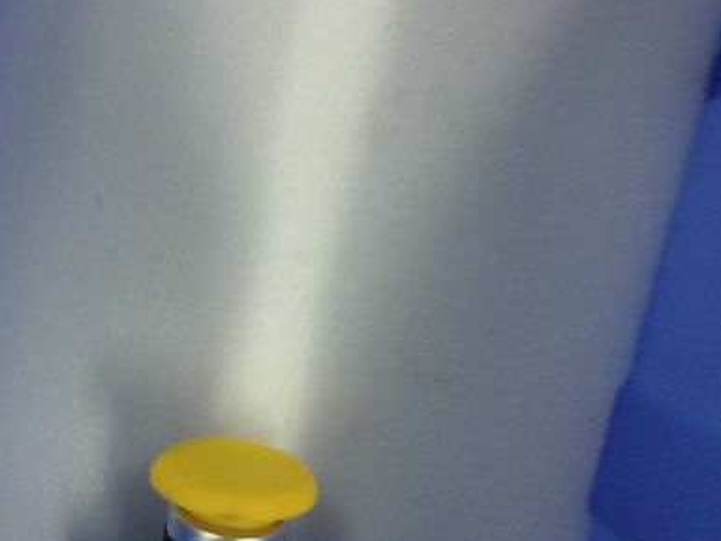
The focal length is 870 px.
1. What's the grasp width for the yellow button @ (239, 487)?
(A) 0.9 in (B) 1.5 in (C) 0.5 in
(B)
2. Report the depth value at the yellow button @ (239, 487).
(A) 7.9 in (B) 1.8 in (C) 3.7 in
(A)
